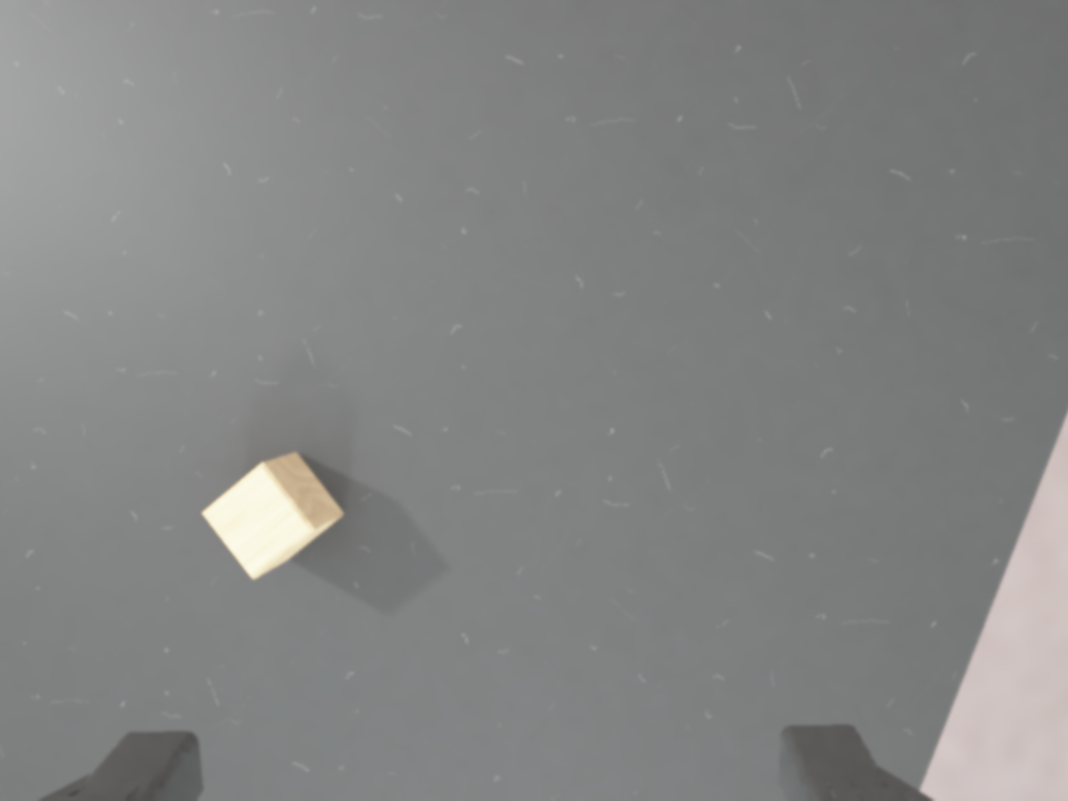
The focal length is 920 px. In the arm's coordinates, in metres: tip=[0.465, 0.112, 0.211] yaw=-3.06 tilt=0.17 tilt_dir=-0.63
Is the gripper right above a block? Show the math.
Block: pixel (272, 513)
Spot straight below the gripper: (628, 459)
Gap right in the picture ≈ -0.137 m
Gap up in the picture ≈ -0.017 m
Picture right, in the arm's axes = (cos(yaw), sin(yaw)) = (cos(-3.06), sin(-3.06)) = (-0.997, -0.082)
Picture up, in the arm's axes = (-sin(yaw), cos(yaw)) = (0.082, -0.997)
Move = gap right × picture right + gap up × picture up = -0.137 × (-0.997, -0.082) + (-0.017) × (0.082, -0.997) = (0.135, 0.028) m
New position = tip + move = (0.465, 0.112) + (0.135, 0.028) = (0.600, 0.140) m
Length of the move = √(0.135² + 0.028²) = 0.138 m
Lined up (within 0.02 m)? 0.138 ≥ 0.02, so no
